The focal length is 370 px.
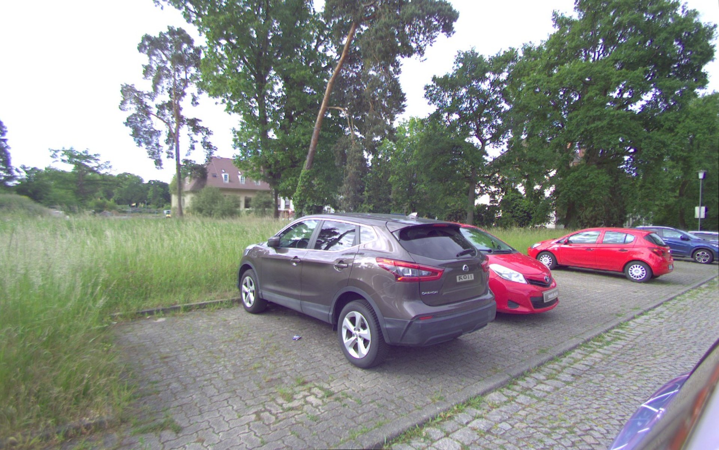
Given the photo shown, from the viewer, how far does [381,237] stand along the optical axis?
156 inches

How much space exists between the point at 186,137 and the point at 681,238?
1746 inches

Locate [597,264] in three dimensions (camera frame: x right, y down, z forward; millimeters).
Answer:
(7428, 1301, 11349)

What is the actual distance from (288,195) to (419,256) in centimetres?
3276

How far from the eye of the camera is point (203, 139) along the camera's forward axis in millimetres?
42565

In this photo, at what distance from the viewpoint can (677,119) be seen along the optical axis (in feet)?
109

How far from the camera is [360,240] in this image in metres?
4.18

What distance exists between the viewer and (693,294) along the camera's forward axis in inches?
341

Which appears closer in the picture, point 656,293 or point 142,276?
point 142,276

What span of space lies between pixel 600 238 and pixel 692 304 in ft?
13.5

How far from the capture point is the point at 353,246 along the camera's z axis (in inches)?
162

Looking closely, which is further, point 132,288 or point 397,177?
point 397,177

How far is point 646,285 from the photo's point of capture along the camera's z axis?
9.65 m

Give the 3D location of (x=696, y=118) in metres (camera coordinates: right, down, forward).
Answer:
(29.84, -8.55, 32.42)

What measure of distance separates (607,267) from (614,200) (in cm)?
5044

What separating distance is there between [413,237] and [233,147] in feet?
104

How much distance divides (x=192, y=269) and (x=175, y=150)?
39.1 metres

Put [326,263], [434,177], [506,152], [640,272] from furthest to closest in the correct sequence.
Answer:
[434,177] > [506,152] > [640,272] > [326,263]

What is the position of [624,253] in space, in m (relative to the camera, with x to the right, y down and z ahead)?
(7.81, 0.92, 10.78)

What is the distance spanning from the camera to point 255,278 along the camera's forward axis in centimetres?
579

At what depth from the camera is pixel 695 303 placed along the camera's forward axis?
751 centimetres

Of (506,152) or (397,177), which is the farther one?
(397,177)

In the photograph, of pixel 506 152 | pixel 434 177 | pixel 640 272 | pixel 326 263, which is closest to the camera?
pixel 326 263
